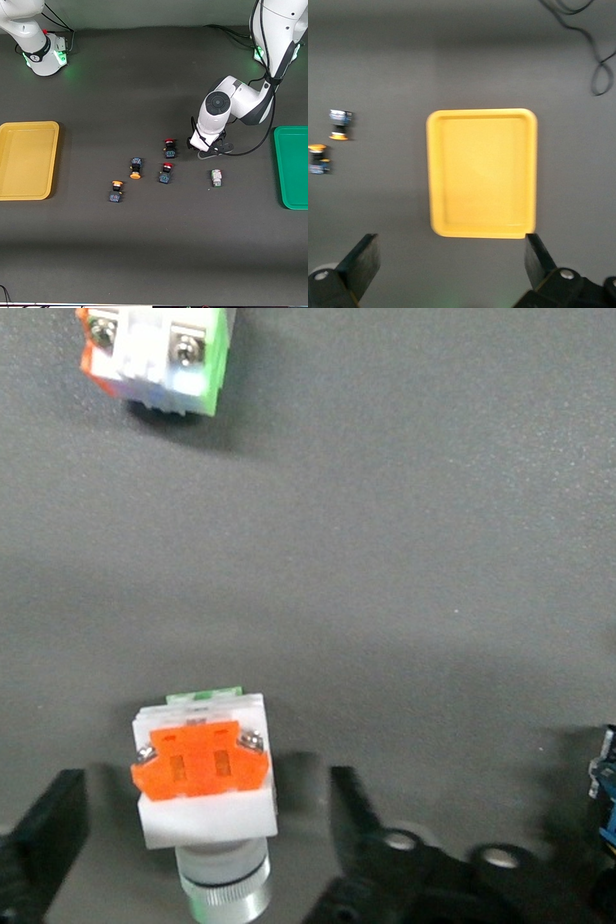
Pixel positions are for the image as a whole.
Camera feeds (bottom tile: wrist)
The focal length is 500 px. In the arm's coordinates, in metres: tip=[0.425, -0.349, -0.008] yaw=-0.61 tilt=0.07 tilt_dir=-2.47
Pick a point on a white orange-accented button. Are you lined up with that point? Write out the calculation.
White orange-accented button: pixel (204, 774)
Going straight down, the gripper lands at: (209, 808)
Error right in the image ≈ 0.002 m
Error up in the image ≈ 0.026 m
Image right, in the arm's axes = (cos(yaw), sin(yaw)) = (cos(-0.61), sin(-0.61)) = (0.820, -0.573)
Image up, in the arm's axes = (-sin(yaw), cos(yaw)) = (0.573, 0.820)
Move = error right × image right + error up × image up = 0.002 × (0.820, -0.573) + 0.026 × (0.573, 0.820) = (0.017, 0.020) m
Goal = tip + move = (0.425, -0.349) + (0.017, 0.020) = (0.442, -0.329) m
Distance to move = √(0.017² + 0.020²) = 0.026 m
Lined up (within 0.02 m)? 0.026 ≥ 0.02, so no
